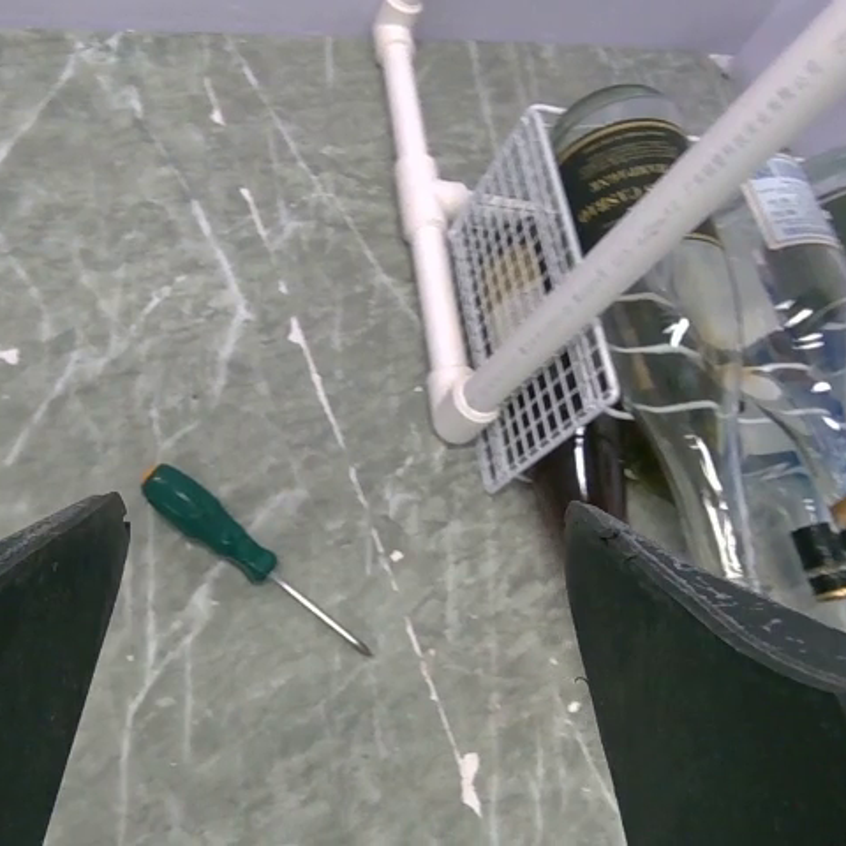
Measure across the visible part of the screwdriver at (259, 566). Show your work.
Real span: about 15.9 cm
Endpoints: (149, 473), (364, 655)
Apparent span = sqrt((364 - 149)^2 + (655 - 473)^2) = 282 px
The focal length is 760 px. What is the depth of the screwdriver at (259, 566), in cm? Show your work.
Depth = focal length * real span / apparent span = 760 * 15.9 / 282 = 42.9 cm
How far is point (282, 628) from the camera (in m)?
0.429
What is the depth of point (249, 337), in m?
0.504
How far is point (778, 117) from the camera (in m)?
0.270
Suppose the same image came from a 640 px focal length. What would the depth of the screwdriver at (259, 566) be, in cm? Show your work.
Depth = focal length * real span / apparent span = 640 * 15.9 / 282 = 36.1 cm
